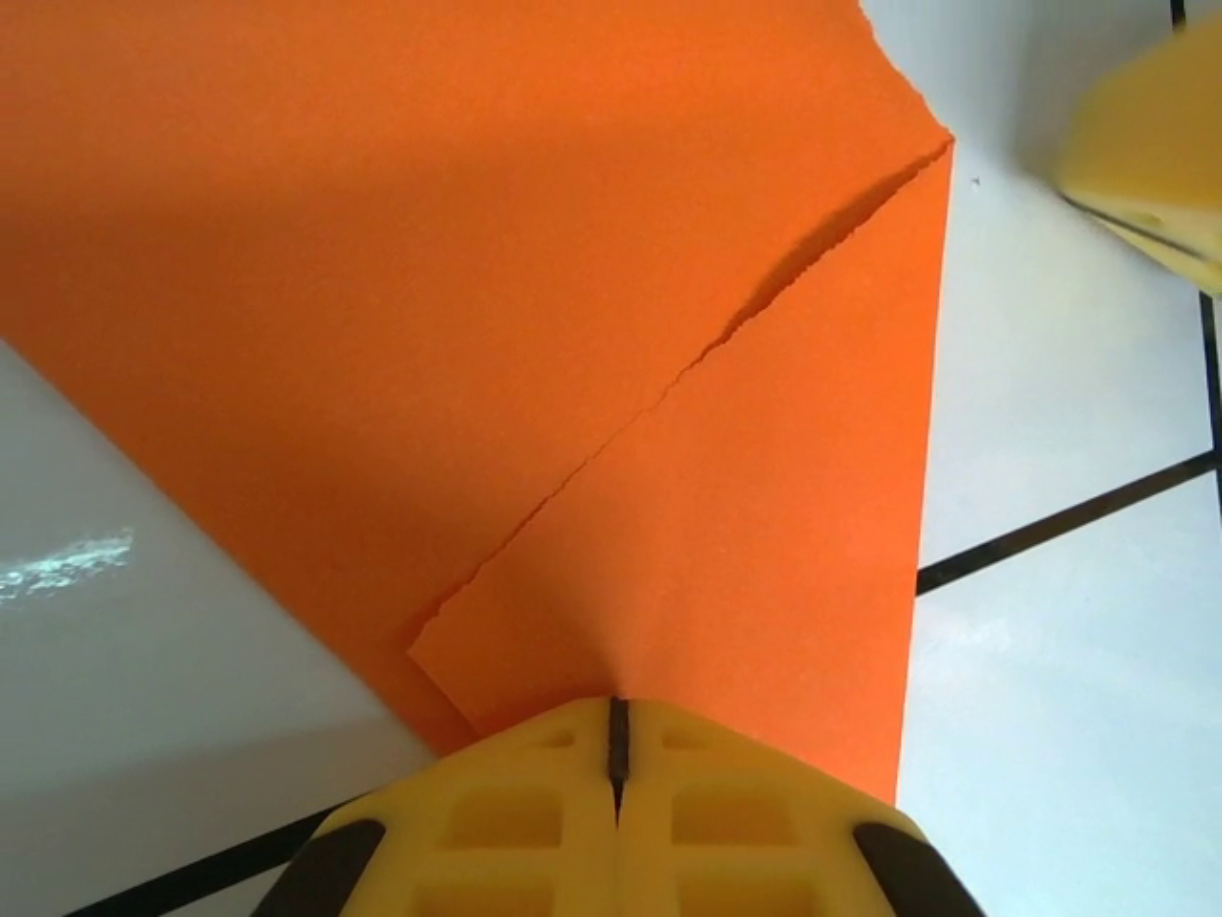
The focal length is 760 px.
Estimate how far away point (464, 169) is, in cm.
8.5
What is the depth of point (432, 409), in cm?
8.4
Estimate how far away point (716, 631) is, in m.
0.099
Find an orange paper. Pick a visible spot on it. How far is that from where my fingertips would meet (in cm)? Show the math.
Where the fingertips would meet: pixel (618, 738), depth ≈ 9.4 cm
Orange paper: pixel (573, 344), depth ≈ 9.0 cm
Forward = object depth − fingertip depth = 9.0 − 9.4 = -0.4 cm
Right of the fingertips ≈ -0.5 cm
Down from the fingertips ≈ -4.8 cm
Total distance = √(forward² + right² + down²) = √((-0.4)² + (-0.5)² + (-4.8)²) = 4.8 cm
